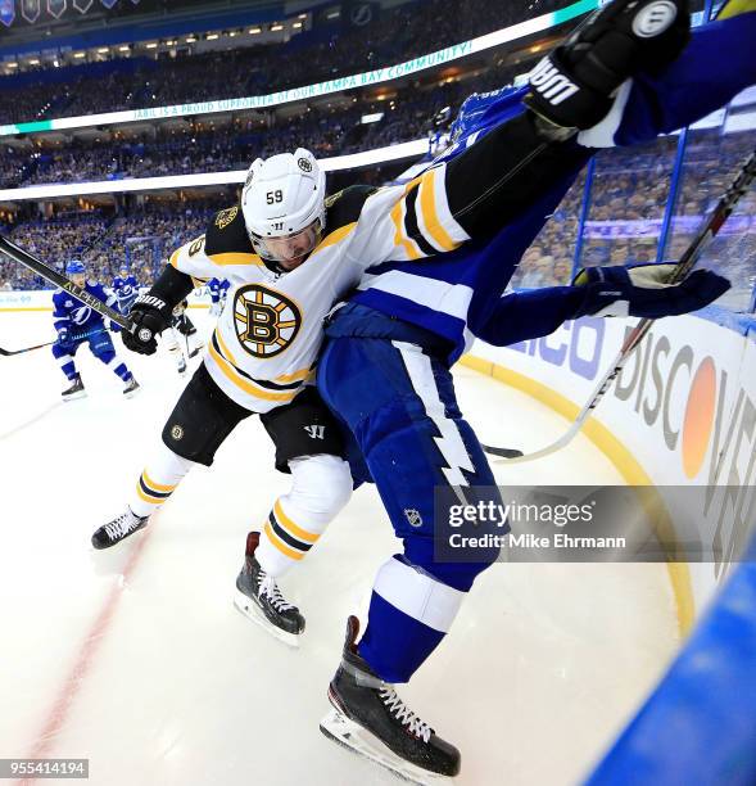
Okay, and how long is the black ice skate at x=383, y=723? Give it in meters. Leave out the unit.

0.32

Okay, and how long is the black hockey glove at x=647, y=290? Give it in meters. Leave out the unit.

0.38

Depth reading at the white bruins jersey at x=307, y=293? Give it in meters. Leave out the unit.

1.53

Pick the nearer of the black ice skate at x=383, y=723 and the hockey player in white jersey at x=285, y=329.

black ice skate

